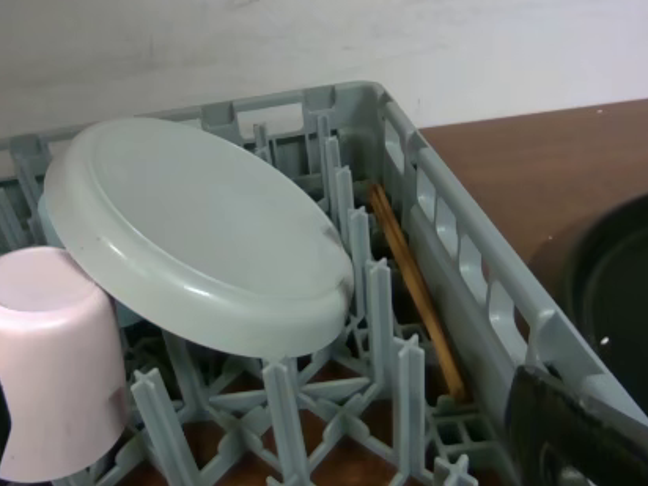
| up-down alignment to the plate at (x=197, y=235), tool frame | down 4.4 centimeters |
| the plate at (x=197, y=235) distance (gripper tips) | 15.5 centimeters |
